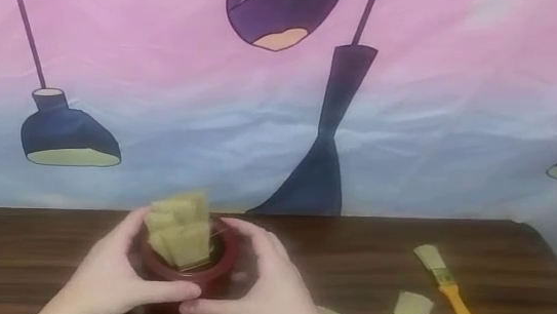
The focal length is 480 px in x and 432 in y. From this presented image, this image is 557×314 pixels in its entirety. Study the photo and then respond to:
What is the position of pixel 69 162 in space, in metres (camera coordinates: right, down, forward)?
(-0.248, 0.004, 0.549)

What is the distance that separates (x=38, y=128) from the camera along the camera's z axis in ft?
1.64

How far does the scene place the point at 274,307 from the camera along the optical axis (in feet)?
1.48

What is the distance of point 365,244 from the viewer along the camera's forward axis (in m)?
0.69

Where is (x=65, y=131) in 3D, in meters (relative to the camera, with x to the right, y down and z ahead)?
(-0.236, -0.035, 0.515)

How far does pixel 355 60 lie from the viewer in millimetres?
498

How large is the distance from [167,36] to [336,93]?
19.0cm

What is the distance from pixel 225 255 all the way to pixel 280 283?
62 mm

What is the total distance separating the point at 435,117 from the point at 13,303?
54.5cm

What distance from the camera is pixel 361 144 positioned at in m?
0.58

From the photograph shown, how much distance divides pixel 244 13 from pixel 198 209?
0.20m

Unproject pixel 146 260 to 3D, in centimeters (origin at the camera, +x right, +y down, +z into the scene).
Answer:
(-12.9, 11.3, 46.0)

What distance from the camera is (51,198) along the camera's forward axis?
0.64 metres

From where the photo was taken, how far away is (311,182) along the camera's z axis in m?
0.64

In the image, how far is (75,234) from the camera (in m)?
0.65

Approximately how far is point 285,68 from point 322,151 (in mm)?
139

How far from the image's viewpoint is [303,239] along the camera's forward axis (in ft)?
2.24
